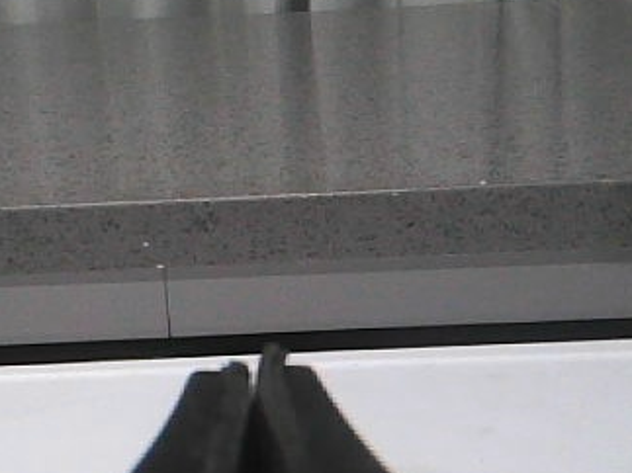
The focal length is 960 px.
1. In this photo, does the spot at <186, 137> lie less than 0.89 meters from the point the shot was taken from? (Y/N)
Y
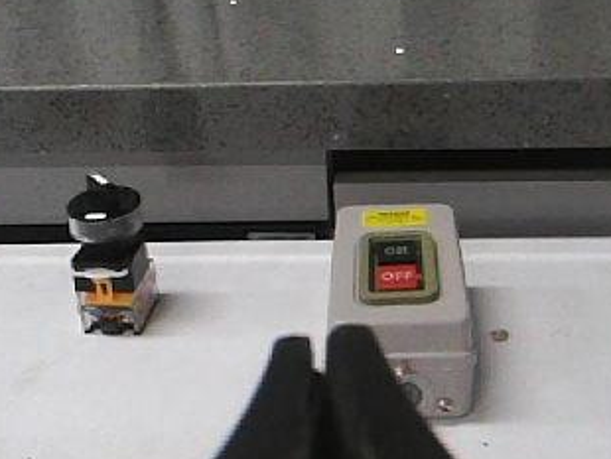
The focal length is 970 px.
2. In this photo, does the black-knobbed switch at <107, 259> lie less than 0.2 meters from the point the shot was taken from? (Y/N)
N
